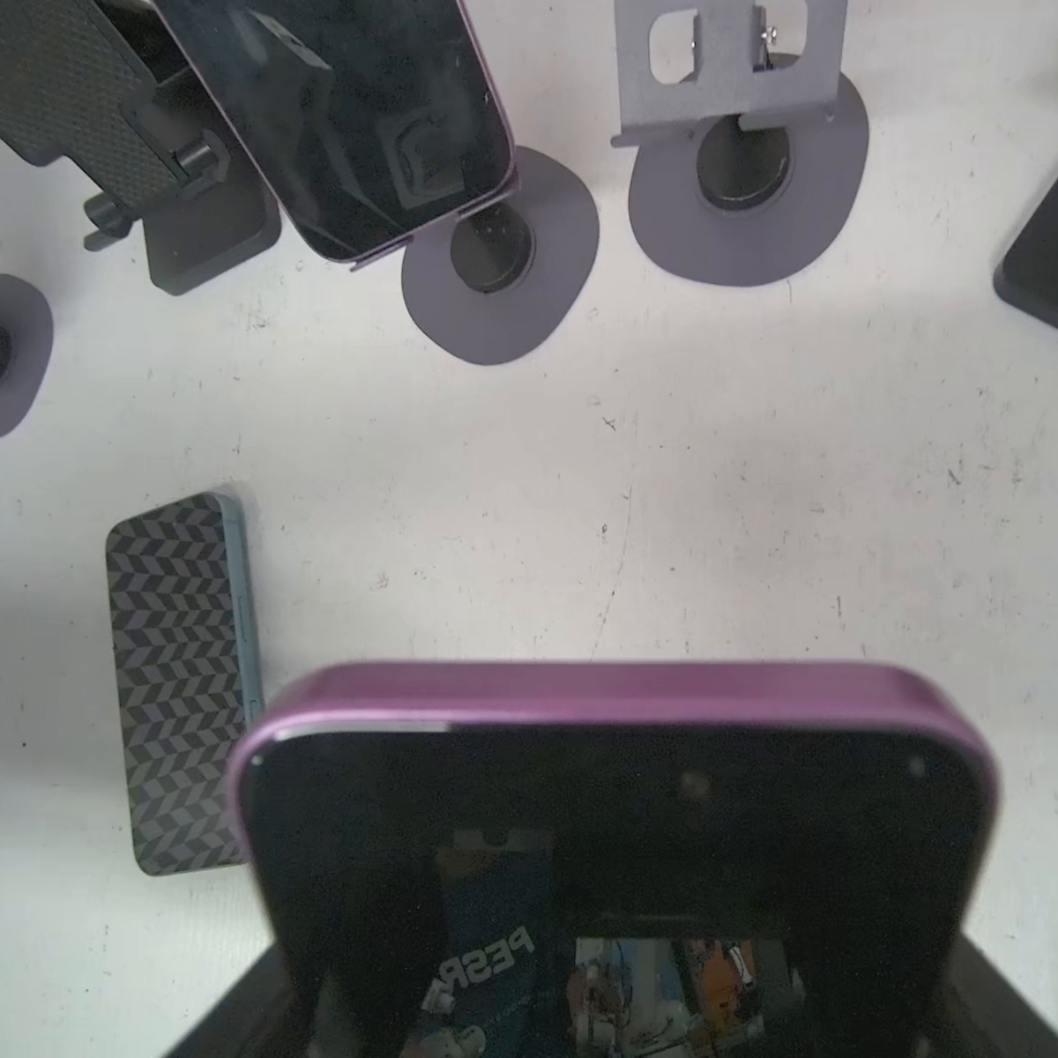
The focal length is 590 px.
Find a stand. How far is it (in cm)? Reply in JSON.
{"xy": [495, 270], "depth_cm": 23.1}
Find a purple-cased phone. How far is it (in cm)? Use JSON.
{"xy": [400, 696], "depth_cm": 5.7}
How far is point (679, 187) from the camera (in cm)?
21.9
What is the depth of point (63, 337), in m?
0.30
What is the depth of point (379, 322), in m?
0.25
